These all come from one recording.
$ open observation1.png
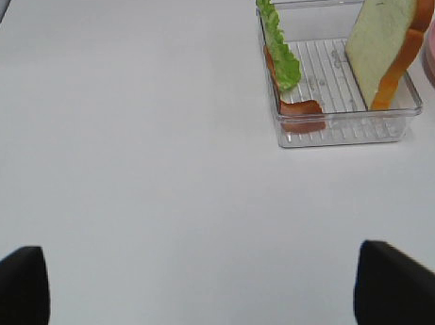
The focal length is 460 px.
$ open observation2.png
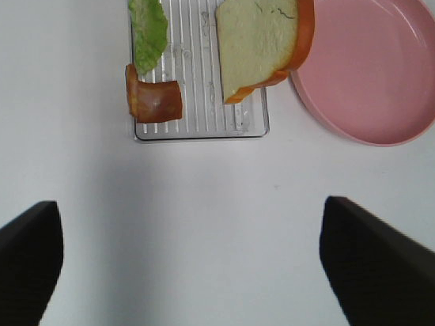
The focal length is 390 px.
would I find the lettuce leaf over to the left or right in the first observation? right
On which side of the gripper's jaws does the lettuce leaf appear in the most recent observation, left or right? left
